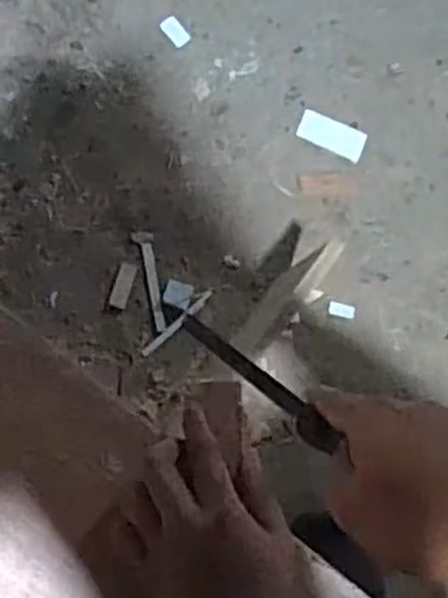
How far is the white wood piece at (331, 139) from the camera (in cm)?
136.5
